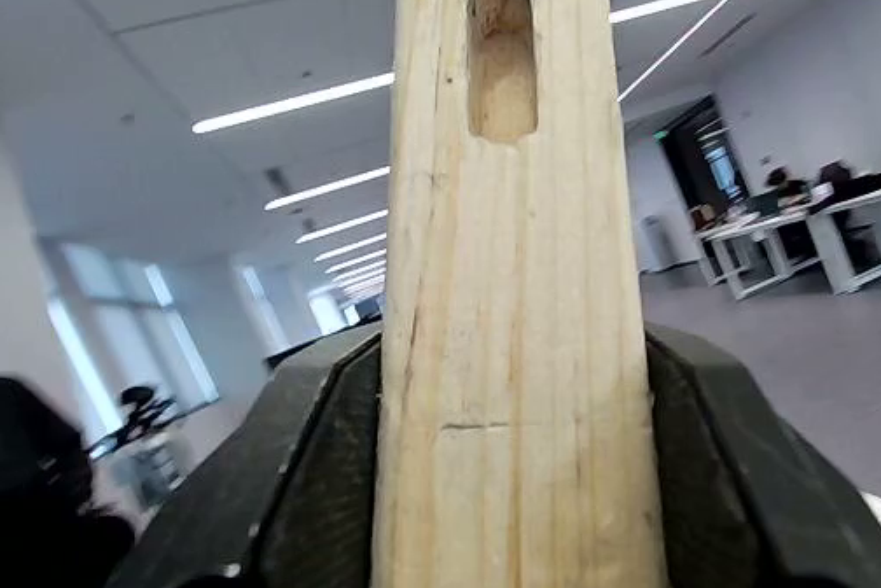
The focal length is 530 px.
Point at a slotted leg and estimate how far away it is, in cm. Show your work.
Pixel: (509, 200)
Edge pixels: (387, 271), (637, 271)
Span in pixels = 637 - 387 = 250 px
Physical span ≈ 3.9 cm
Depth = focal length · physical span / span in pixels = 530 · 3.9 / 250 = 8.3 cm
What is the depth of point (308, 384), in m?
0.069
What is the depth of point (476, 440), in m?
0.071
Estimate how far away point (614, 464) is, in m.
0.071
